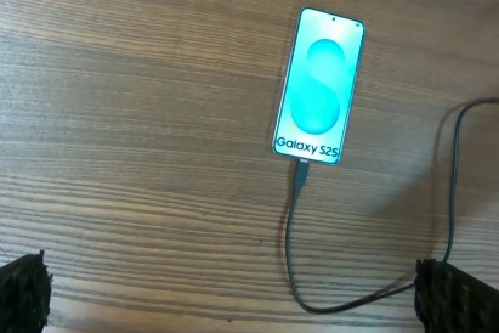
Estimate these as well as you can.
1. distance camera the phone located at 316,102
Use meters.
0.391
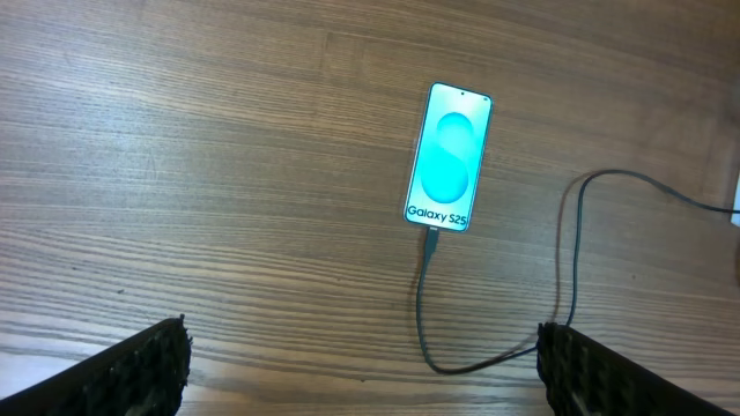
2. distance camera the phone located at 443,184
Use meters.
0.390
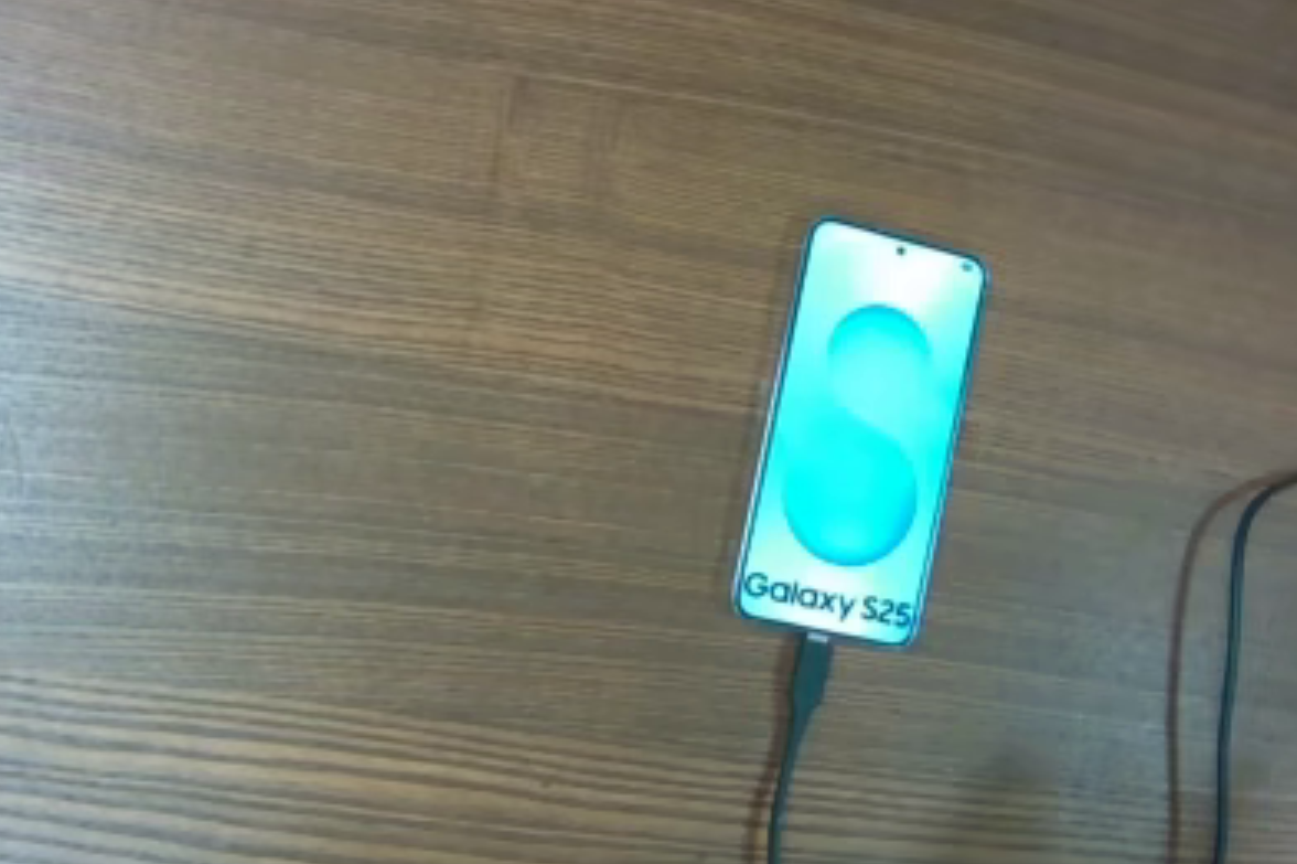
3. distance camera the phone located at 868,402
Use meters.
0.388
